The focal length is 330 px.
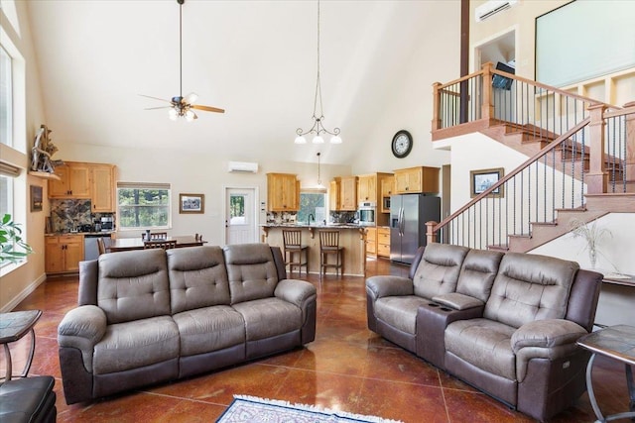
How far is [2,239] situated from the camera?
1897 mm

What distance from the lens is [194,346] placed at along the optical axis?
269 cm

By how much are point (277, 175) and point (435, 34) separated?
521cm

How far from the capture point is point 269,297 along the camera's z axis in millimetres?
3525

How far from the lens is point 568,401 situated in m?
2.25

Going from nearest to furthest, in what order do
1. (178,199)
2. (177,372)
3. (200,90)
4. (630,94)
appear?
1. (177,372)
2. (630,94)
3. (200,90)
4. (178,199)

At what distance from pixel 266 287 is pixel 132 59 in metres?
5.16

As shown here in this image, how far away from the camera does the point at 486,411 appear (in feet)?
7.63

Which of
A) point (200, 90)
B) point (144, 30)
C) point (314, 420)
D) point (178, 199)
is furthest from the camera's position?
point (178, 199)

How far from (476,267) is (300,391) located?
2.03 metres

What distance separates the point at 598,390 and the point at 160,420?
3.31m

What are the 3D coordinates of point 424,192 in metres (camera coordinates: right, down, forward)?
(2.45, -0.43, 7.53)

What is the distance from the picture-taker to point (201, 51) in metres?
6.15

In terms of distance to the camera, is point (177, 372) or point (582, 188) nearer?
point (177, 372)

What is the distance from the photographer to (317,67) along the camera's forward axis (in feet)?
23.9

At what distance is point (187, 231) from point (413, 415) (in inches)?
285

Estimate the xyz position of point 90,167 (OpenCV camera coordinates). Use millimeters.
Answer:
(-4892, -942, 7062)

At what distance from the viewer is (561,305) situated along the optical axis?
2.50 m

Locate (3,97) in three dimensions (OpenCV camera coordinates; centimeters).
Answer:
(-465, -169, 485)

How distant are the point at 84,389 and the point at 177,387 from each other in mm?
626

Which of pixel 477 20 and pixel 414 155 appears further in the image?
pixel 414 155

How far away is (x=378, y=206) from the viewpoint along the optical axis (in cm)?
898

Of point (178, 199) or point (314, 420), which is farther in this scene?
point (178, 199)
